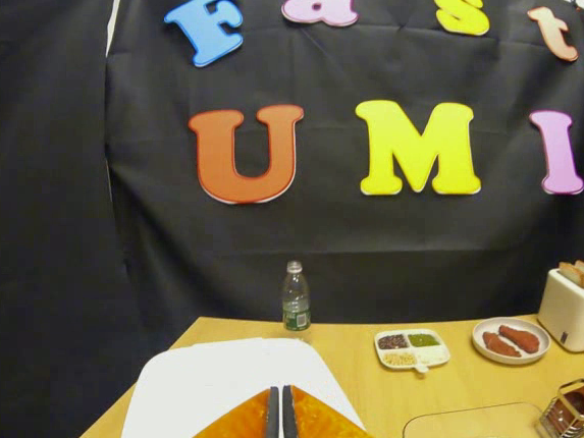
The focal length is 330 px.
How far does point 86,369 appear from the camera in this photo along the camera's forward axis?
737mm

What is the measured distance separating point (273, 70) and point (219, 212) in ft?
1.619

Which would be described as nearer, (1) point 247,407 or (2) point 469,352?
(1) point 247,407

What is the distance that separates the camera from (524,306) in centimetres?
80.3

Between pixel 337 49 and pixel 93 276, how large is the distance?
1032 mm

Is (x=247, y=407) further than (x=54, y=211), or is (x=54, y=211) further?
(x=54, y=211)

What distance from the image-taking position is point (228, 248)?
2.893 feet

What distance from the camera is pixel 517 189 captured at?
0.756m

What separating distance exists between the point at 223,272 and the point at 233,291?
7.1cm

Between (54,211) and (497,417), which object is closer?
(497,417)

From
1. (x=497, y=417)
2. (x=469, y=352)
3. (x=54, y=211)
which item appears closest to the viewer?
(x=497, y=417)

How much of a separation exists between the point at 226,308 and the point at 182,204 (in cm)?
36.6

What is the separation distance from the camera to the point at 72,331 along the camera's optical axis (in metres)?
0.725

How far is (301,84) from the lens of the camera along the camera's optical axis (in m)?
0.855

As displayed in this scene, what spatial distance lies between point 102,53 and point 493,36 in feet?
4.029

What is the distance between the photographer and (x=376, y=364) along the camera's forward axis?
1.920 ft

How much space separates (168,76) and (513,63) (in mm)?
1059

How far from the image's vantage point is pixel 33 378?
56.9 centimetres

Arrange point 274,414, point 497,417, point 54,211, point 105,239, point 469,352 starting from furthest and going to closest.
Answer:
1. point 105,239
2. point 54,211
3. point 469,352
4. point 497,417
5. point 274,414

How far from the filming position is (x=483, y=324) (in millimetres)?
660

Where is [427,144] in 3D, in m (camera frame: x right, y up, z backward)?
(0.362, 0.236, -0.805)

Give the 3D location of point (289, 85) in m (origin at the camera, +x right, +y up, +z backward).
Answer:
(-0.006, 0.437, -0.859)

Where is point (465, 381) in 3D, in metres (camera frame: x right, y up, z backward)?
(0.331, -0.339, -0.478)
